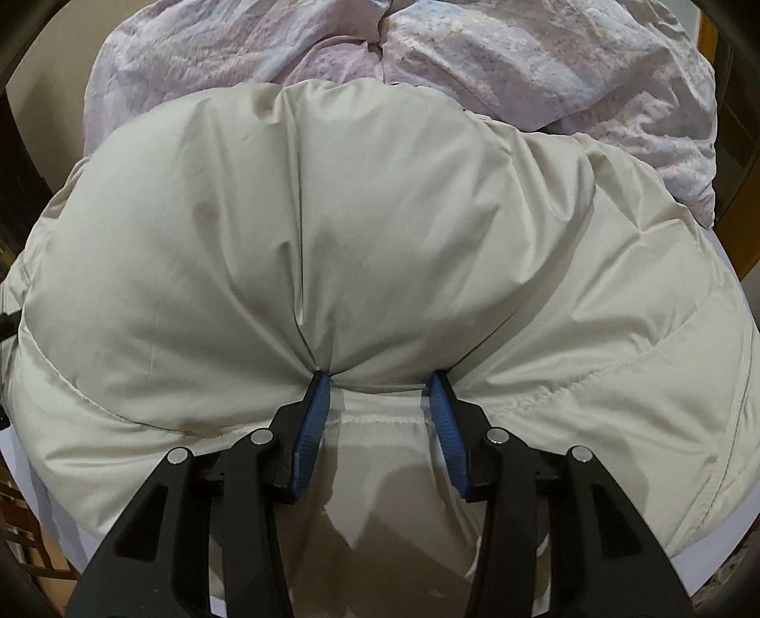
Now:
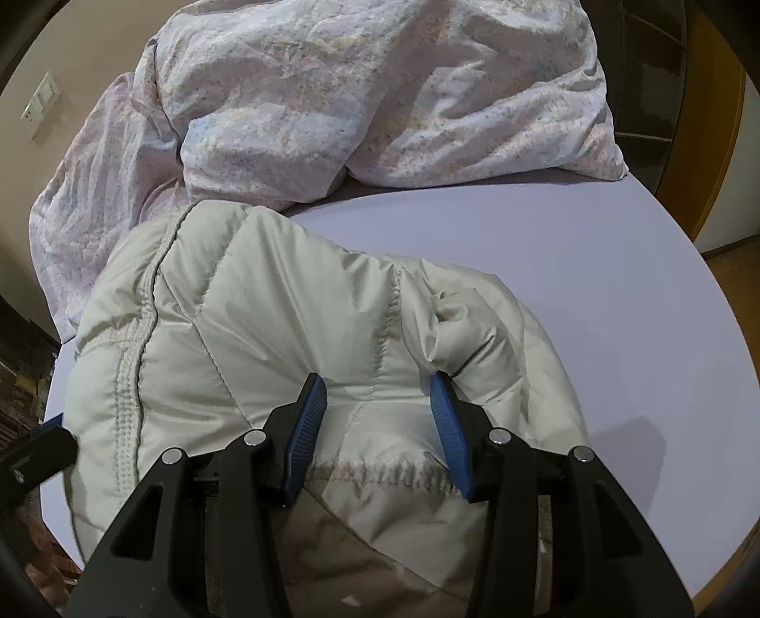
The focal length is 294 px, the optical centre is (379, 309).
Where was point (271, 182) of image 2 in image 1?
[500, 92]
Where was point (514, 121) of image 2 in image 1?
[675, 156]
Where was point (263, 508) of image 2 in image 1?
on the gripper
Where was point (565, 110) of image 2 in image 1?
[699, 164]
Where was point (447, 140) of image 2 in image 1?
[639, 144]
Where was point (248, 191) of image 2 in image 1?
[475, 86]
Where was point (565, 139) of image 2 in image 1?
[696, 184]
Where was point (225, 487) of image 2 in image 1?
on the gripper
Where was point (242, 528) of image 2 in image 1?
on the gripper
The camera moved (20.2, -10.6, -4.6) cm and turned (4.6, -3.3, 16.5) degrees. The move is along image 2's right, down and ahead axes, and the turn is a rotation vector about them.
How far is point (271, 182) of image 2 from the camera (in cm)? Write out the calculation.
Match in image 1: (500, 92)
Lens distortion: too large to triangulate
Depth ≈ 30.1 cm
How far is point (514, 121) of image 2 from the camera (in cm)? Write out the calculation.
Match in image 1: (675, 156)
Lens distortion: too large to triangulate
Depth ≈ 24.3 cm
